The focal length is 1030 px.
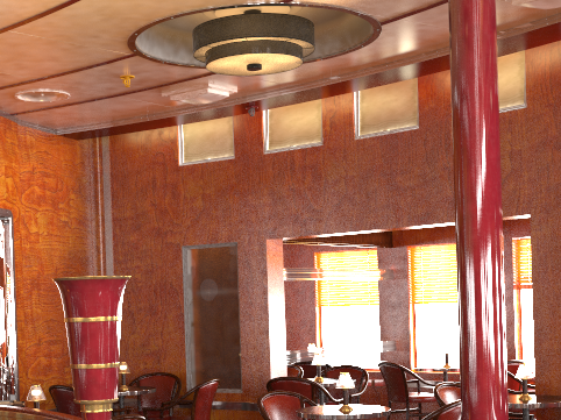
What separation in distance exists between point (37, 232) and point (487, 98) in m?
5.72

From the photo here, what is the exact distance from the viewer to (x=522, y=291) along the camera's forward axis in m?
11.1

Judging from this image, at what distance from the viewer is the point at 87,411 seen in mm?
4899

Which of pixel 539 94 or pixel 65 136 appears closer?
pixel 539 94

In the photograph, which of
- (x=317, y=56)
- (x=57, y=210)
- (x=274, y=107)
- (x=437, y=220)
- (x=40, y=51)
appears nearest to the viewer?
(x=40, y=51)

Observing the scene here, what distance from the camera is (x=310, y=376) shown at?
33.9 ft

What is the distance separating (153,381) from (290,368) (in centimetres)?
135

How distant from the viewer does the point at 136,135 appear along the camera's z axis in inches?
413

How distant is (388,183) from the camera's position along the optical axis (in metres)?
8.85

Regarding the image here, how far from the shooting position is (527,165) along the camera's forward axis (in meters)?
7.92

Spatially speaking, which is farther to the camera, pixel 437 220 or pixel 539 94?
pixel 437 220

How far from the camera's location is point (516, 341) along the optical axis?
11.0 m

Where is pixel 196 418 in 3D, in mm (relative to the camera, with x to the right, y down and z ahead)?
(-728, 1809, 8843)

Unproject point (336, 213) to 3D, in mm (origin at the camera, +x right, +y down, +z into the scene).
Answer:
(488, 36, 9175)

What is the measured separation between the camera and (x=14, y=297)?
8.83 meters

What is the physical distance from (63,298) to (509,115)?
4.31m

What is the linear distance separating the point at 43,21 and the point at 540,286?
4.04 meters

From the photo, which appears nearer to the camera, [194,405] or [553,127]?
[553,127]

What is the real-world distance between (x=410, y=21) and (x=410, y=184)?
2183 millimetres

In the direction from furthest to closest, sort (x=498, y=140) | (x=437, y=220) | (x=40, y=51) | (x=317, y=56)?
(x=437, y=220) → (x=317, y=56) → (x=40, y=51) → (x=498, y=140)

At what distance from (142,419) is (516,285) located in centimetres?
590

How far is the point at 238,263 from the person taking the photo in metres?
9.81

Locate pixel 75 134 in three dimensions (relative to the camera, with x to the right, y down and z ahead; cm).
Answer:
(-198, -73, 996)
